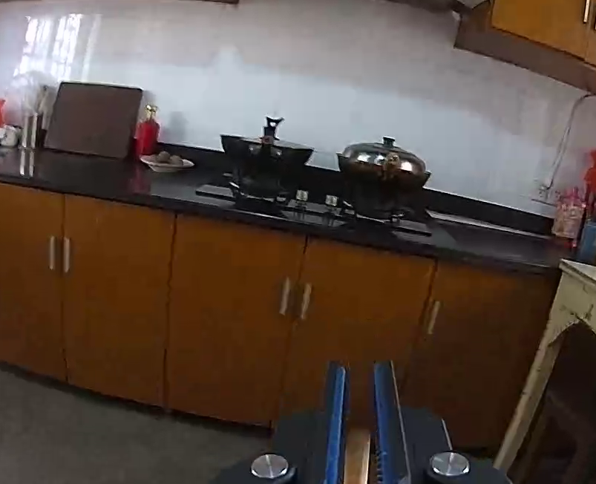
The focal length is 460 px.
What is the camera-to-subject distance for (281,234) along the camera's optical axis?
4.104 feet

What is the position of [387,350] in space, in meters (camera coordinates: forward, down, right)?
(1.317, 0.323, 0.261)

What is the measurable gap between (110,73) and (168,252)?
94.6cm

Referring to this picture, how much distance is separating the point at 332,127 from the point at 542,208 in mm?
945

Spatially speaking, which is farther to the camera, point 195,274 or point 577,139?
point 577,139

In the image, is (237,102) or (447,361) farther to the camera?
(237,102)

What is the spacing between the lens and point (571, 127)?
1.659 meters

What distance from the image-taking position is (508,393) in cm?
133.9

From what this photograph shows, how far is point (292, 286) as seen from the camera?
1.281m

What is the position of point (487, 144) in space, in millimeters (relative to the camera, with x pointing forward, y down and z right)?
(1701, -401, 750)

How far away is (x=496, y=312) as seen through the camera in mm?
1271

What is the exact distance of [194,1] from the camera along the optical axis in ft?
5.379

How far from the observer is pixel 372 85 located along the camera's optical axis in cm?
167.8

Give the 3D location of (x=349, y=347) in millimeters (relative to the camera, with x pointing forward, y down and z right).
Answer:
(1319, 308, 150)

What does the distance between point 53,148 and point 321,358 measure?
4.484ft

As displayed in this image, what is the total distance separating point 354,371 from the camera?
1338mm

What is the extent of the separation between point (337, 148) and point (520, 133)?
2.489 ft

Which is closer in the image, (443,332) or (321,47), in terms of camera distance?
(443,332)

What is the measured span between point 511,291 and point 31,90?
202.1 centimetres

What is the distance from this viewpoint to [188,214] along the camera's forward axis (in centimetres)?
125.0

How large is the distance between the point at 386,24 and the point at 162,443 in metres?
1.686
